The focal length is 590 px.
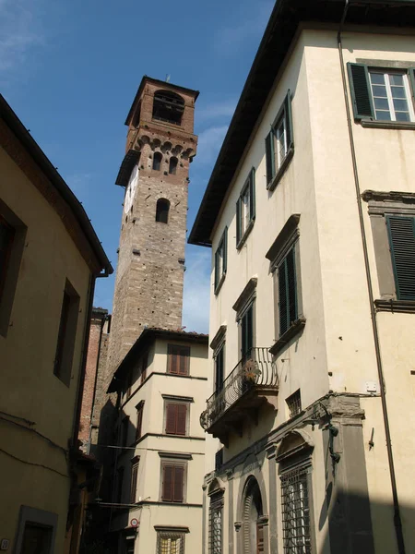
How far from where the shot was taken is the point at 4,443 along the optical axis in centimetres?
794

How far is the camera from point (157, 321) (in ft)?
122

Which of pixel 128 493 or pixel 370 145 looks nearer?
pixel 370 145

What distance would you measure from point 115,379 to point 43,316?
80.4 ft

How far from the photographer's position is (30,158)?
30.0 feet

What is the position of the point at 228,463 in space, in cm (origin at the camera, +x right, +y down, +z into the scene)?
(48, 435, 1372)

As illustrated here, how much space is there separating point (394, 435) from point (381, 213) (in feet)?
11.8

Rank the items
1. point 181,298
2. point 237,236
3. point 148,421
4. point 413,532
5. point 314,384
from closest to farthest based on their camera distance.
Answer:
point 413,532
point 314,384
point 237,236
point 148,421
point 181,298

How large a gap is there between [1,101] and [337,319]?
5626 millimetres

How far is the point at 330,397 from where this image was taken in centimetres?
826

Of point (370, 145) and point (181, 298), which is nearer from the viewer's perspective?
point (370, 145)

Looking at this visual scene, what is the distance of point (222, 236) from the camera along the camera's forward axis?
17375 mm

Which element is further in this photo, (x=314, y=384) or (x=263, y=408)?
(x=263, y=408)

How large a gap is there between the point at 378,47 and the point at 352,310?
18.7ft

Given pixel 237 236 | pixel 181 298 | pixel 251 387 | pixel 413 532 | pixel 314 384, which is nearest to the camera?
pixel 413 532

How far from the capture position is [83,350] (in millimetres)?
11914

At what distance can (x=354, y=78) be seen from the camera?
1101 cm

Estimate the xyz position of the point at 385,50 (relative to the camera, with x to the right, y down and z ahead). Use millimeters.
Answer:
(3470, -4403, 11461)

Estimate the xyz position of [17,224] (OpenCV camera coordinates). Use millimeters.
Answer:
(-2891, -791, 8945)

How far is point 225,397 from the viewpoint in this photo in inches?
523

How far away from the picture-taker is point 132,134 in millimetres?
46281

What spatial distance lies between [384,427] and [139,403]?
20474 mm

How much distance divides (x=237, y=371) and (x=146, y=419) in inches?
539
